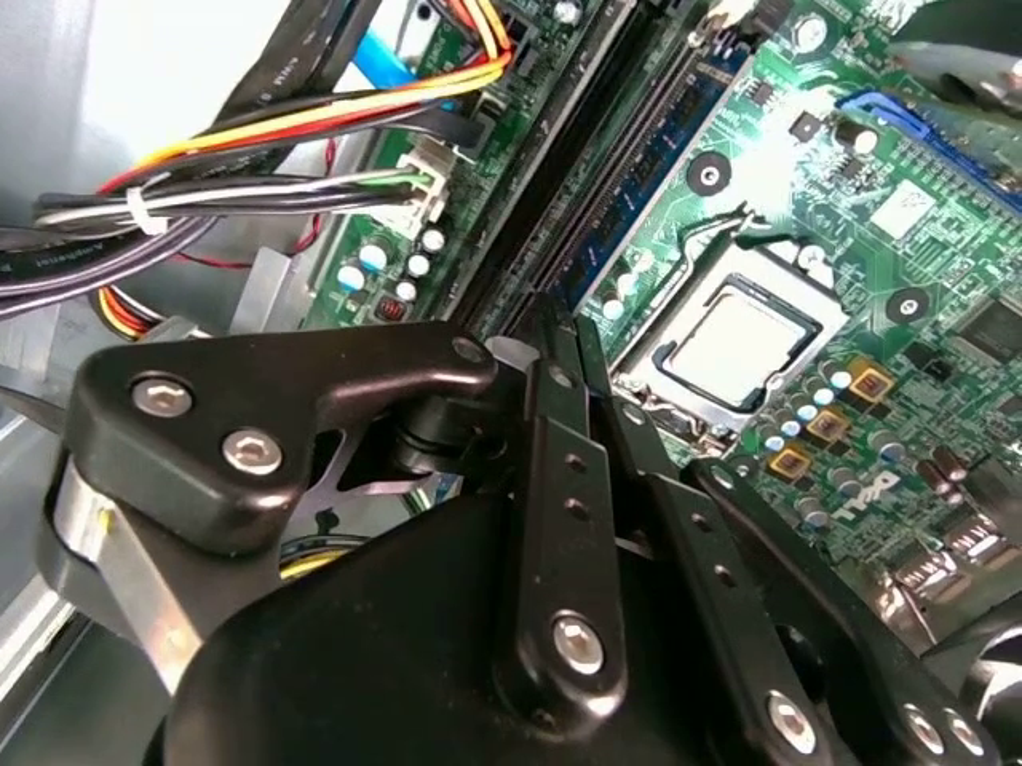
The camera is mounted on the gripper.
Input: would the square silver processor at pixel 743,326 be more than 30 mm across
Output: Yes
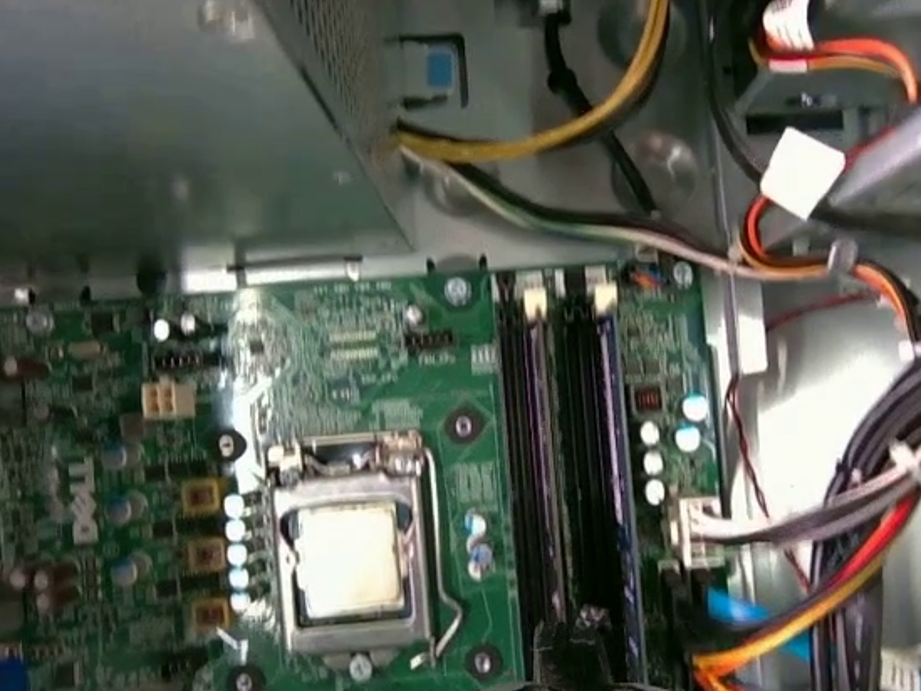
Input: would the CPU socket at pixel 349,505 be more than 62 mm across
Output: No
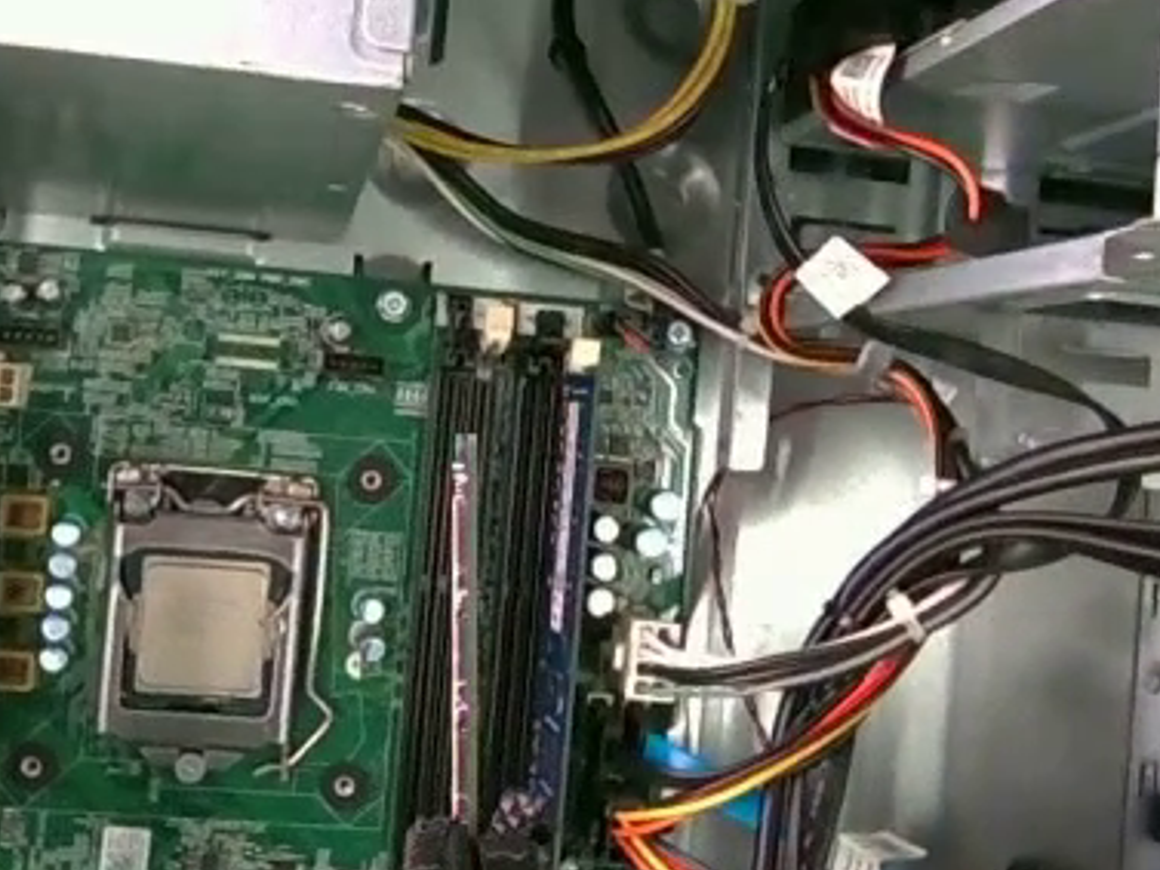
Input: would the processor socket at pixel 213,548 be more than 89 mm across
Output: No
